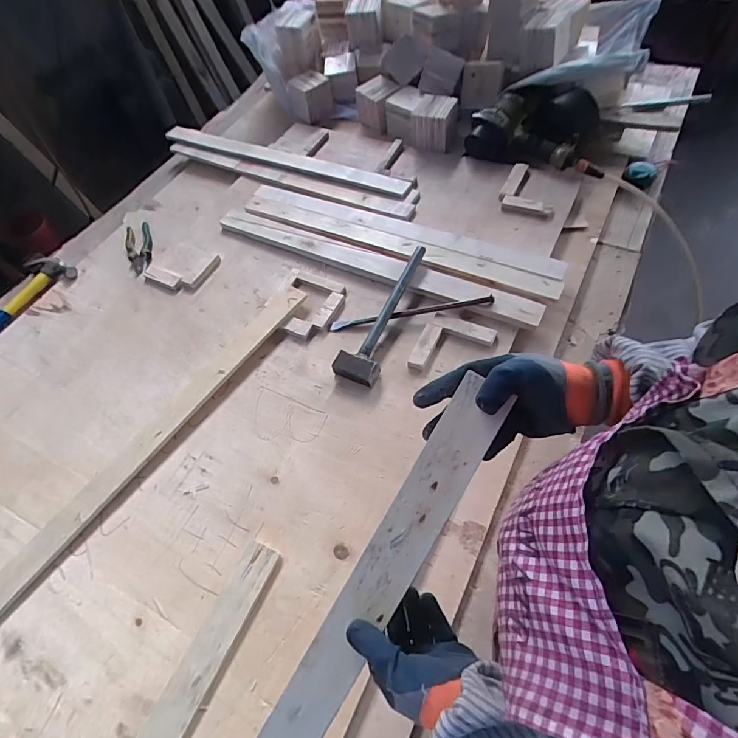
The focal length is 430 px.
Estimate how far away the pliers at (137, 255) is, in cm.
104.7
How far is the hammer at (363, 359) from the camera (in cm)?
82.7
